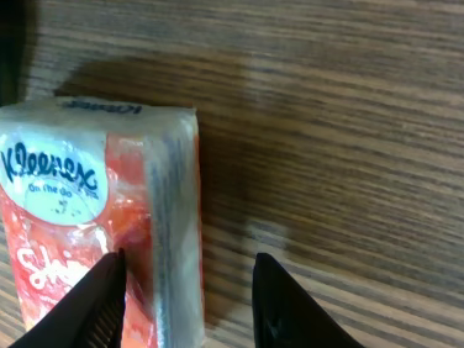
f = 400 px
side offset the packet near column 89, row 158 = Left by 2.1 centimeters.
